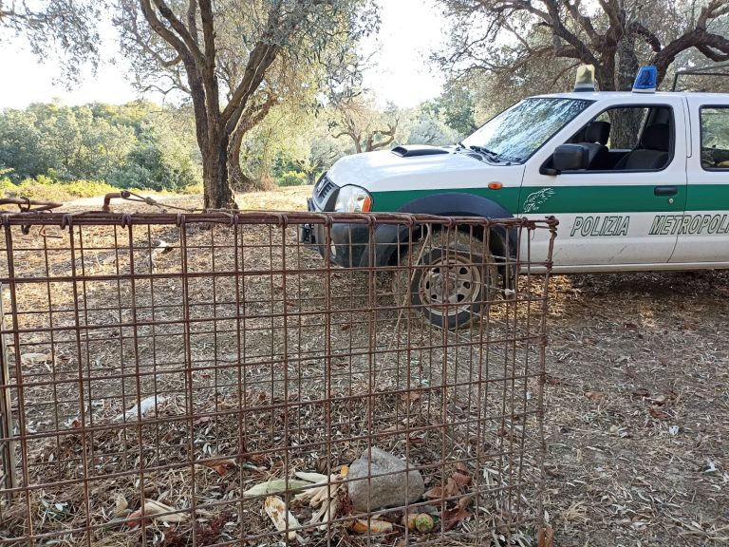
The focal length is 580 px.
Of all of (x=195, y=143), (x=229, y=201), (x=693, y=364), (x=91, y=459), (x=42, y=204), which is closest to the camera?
(x=42, y=204)

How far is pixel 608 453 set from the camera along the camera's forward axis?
313 centimetres

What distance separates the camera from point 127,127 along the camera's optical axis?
39.1 meters

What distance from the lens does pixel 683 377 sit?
4180 mm

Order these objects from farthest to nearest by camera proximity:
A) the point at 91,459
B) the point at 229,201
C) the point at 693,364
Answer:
1. the point at 229,201
2. the point at 693,364
3. the point at 91,459

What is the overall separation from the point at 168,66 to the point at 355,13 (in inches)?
221

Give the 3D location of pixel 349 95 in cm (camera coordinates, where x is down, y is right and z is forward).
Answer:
(-319, -26, 1035)

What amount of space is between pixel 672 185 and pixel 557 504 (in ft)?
11.4

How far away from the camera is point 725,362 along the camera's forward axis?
14.6ft

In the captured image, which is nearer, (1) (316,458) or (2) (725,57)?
(1) (316,458)

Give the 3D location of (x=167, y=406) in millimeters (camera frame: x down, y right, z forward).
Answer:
(740, -1094, 3207)

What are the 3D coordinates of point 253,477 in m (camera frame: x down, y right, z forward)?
(0.95, -0.52, 2.69)

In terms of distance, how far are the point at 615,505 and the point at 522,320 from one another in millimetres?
2719

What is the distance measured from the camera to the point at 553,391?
3.86 metres

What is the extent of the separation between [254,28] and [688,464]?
8.64m

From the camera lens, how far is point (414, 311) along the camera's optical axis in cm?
494

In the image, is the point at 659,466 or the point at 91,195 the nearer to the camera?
the point at 659,466

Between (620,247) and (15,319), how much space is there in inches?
182

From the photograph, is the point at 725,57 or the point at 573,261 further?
the point at 725,57

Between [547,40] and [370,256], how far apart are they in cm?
1191

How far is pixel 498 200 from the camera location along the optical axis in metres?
4.68

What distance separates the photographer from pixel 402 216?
85.7 inches

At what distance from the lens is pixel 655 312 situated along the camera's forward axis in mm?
5621
